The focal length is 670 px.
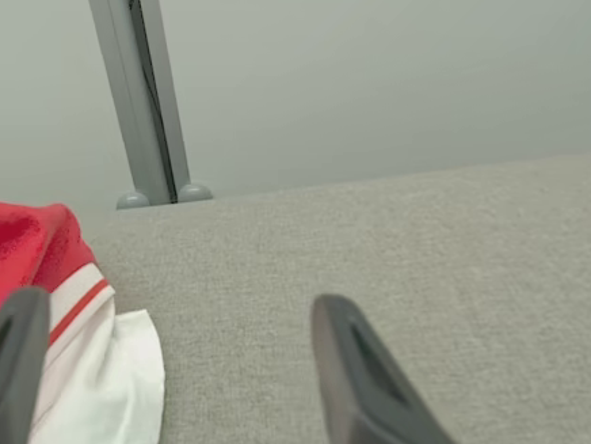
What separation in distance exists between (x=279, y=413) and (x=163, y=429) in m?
0.044

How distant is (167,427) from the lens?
24.1 centimetres

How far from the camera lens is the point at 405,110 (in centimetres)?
70.1

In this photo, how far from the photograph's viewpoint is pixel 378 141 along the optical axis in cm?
71.4

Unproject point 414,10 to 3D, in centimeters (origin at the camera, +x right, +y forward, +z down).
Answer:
(10.7, 65.6, -19.6)

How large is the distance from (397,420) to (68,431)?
15.8 centimetres

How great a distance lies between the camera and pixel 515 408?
244mm

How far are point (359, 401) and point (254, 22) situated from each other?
23.97 inches

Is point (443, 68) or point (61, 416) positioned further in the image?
point (443, 68)

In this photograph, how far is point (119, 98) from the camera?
68.1 centimetres

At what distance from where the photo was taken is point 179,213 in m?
0.419

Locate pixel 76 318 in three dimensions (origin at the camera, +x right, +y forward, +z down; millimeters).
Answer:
(-83, 240, 36)

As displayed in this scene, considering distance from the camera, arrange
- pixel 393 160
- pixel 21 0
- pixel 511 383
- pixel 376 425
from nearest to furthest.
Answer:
pixel 376 425 → pixel 511 383 → pixel 21 0 → pixel 393 160

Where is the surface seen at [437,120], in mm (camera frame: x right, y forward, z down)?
(138, 706, -101)

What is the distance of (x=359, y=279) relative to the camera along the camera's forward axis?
0.322 metres

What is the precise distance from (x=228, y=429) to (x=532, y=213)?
21.6 cm

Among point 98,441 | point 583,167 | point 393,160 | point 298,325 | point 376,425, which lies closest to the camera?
point 376,425

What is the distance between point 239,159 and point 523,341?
1.572 feet

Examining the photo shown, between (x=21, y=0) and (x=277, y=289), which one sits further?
(x=21, y=0)

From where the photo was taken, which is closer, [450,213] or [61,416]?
[61,416]

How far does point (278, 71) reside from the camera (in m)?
0.676

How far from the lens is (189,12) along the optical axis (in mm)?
646

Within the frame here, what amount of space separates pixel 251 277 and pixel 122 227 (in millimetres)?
117
